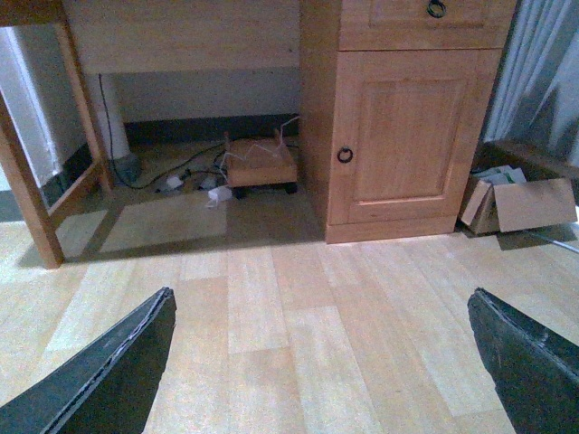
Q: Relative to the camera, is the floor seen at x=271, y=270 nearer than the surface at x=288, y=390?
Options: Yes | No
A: No
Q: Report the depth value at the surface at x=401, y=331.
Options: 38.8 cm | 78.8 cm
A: 78.8 cm
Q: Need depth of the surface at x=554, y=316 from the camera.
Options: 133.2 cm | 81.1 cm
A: 81.1 cm
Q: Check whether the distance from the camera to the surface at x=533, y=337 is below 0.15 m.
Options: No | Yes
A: Yes
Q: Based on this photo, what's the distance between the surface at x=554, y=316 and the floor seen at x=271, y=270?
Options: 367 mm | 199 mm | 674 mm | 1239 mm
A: 674 mm
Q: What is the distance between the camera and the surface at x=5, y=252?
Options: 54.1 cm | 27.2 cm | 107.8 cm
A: 107.8 cm
